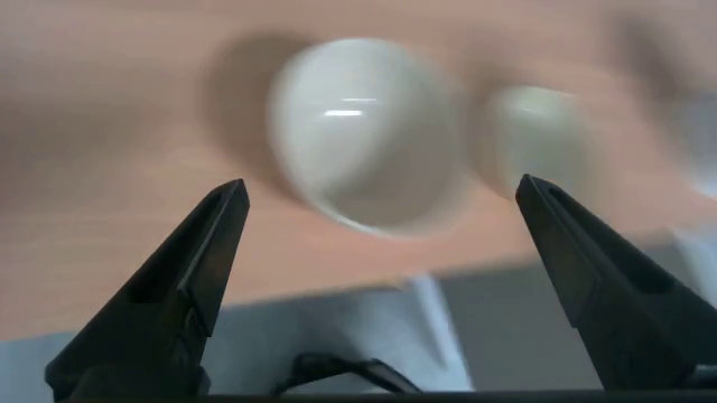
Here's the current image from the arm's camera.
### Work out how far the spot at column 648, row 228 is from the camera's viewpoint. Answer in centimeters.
Maybe 48.8 cm.

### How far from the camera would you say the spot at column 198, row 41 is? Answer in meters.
Looks like 0.297 m.

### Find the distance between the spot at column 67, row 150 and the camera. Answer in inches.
It's 9.9 in away.

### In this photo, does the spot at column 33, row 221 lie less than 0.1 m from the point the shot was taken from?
nope

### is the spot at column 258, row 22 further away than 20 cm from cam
yep

